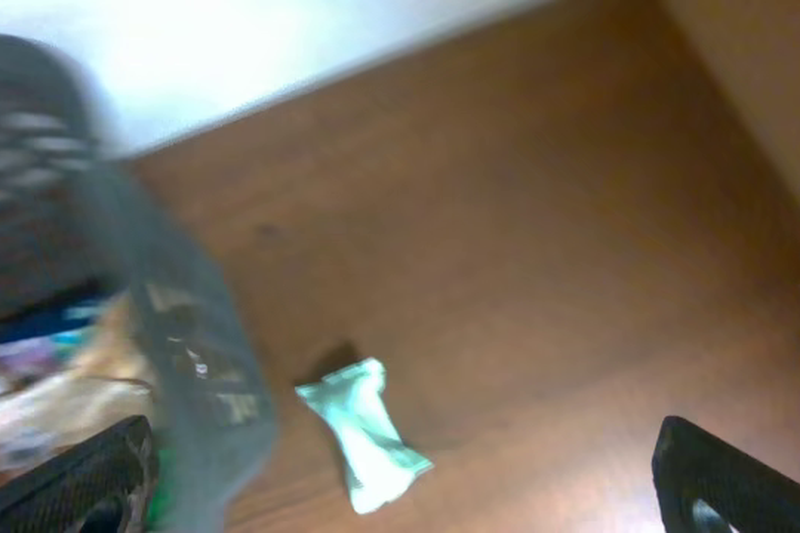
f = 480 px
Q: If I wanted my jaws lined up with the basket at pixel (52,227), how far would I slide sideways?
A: That's 282mm to the left.
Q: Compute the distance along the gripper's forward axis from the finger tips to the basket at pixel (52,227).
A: Roughly 278mm ahead of the tips.
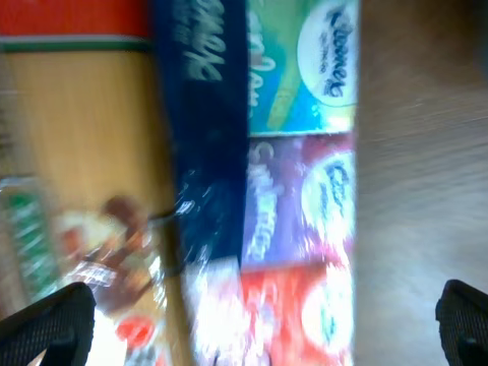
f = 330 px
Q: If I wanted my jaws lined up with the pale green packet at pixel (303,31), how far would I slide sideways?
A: That's 9mm to the right.
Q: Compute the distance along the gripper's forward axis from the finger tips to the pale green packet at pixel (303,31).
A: Roughly 55mm ahead of the tips.
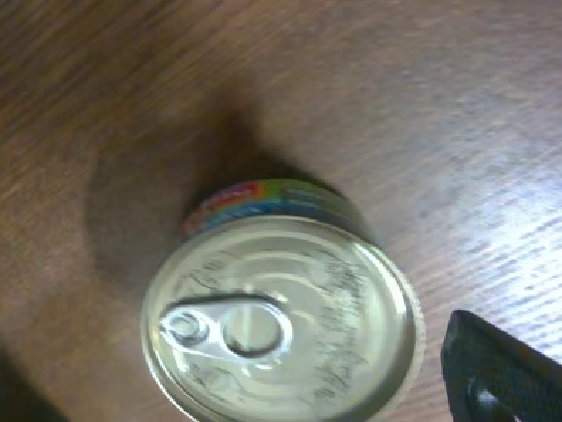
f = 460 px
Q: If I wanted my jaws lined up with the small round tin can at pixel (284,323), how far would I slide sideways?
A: That's 18mm to the right.
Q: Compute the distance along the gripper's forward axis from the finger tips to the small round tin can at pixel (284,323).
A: Roughly 27mm ahead of the tips.
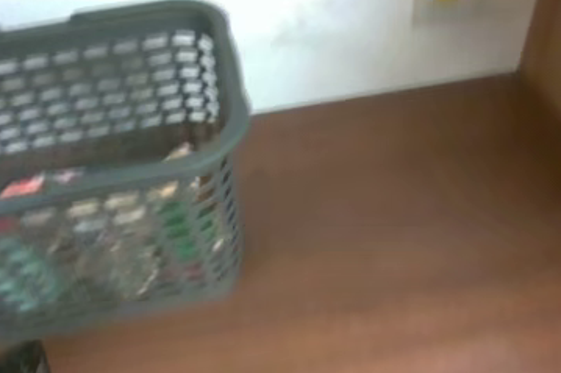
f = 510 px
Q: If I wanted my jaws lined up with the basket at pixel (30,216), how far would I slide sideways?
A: That's 248mm to the left.
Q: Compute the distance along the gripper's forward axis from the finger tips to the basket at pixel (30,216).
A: Roughly 309mm ahead of the tips.
